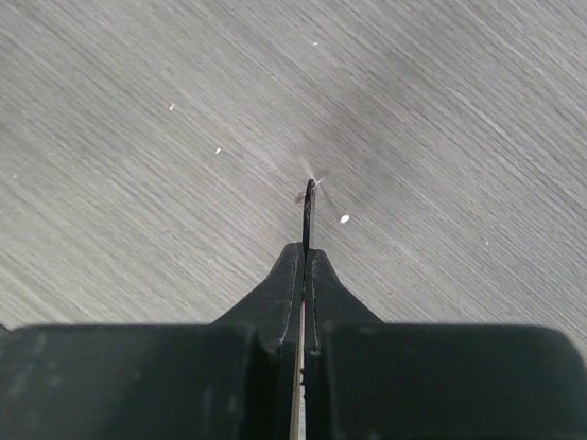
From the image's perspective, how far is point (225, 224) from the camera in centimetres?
23.9

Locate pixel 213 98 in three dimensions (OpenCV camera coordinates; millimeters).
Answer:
(-43, -66, 226)

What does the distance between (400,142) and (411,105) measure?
2.0 centimetres

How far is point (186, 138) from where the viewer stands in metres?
0.231

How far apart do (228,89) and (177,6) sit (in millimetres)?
50

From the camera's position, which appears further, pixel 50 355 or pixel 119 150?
pixel 119 150

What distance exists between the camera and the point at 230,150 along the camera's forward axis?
0.757 feet

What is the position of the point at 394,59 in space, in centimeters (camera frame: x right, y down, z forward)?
(5.3, -8.5, 21.4)

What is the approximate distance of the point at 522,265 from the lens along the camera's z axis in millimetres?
230

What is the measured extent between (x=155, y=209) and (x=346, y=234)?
0.110 meters

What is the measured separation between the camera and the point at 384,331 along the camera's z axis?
1.34 inches

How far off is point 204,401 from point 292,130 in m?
0.204

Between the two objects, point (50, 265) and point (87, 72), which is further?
point (50, 265)

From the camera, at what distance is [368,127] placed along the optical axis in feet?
0.729

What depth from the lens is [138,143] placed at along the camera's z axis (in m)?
0.234

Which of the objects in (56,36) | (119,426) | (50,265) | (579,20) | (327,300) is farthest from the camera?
(50,265)

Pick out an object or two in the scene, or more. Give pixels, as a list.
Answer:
- thin black key (308, 200)

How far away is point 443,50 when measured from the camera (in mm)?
211
